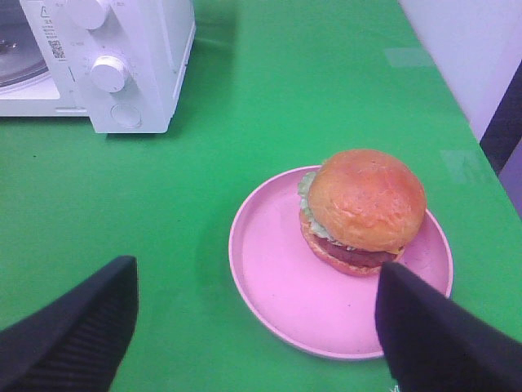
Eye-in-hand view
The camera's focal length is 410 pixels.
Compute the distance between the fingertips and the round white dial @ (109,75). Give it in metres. 0.387 m
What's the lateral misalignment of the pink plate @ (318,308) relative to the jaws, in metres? right: 0.056 m
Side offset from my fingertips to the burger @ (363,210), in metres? right: 0.087 m
